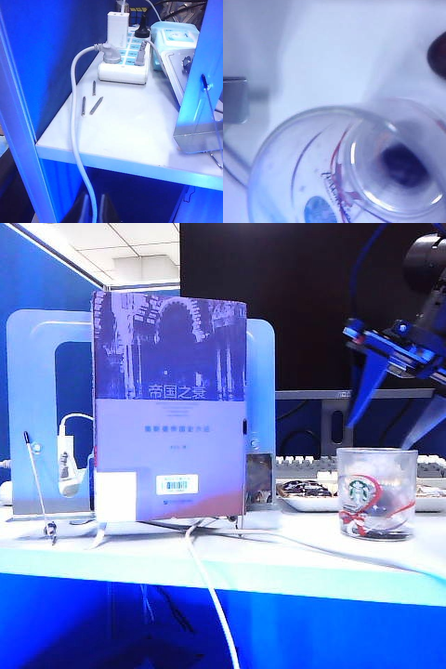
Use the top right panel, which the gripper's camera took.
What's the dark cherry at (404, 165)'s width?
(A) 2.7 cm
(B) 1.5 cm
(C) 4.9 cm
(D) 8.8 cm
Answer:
A
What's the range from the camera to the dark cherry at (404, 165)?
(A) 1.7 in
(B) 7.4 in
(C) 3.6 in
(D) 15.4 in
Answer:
B
